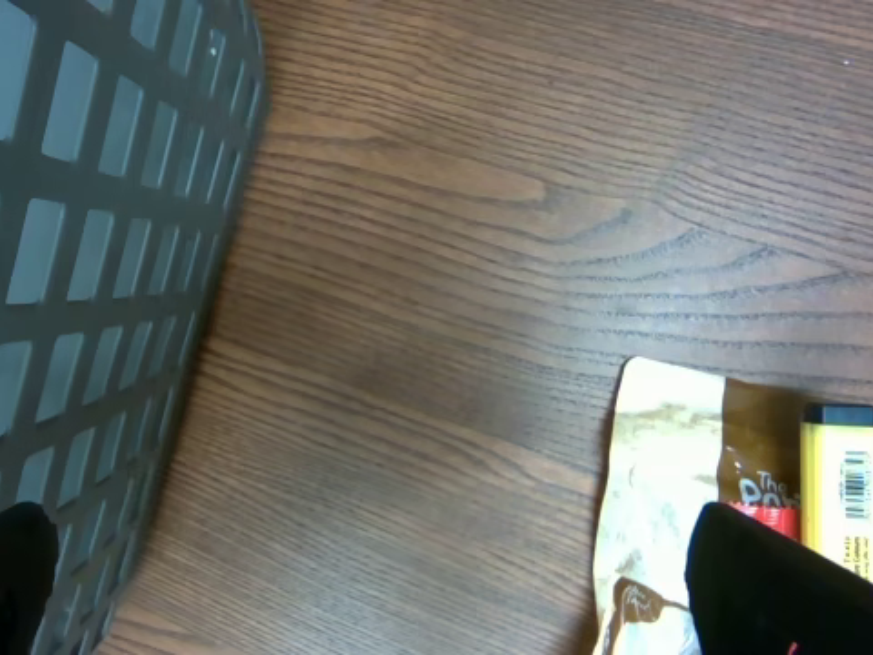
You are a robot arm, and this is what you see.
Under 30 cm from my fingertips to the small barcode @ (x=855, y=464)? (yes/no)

yes

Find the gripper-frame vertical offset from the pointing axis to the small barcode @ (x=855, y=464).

7.1 cm down

